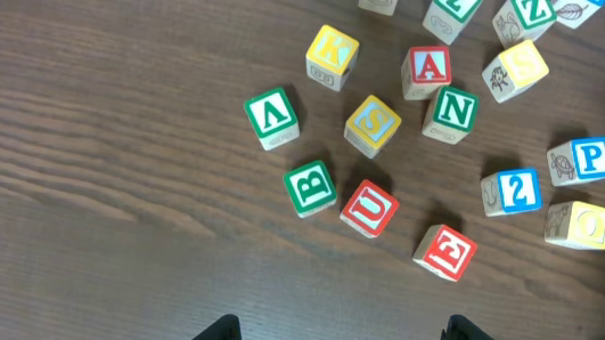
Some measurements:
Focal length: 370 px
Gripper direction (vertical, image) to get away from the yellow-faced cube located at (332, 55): down.
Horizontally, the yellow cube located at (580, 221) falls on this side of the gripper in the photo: right
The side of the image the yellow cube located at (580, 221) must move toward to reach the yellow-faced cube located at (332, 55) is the left.
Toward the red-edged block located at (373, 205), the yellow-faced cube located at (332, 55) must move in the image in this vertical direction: down.
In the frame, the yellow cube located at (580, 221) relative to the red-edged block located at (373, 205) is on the right.
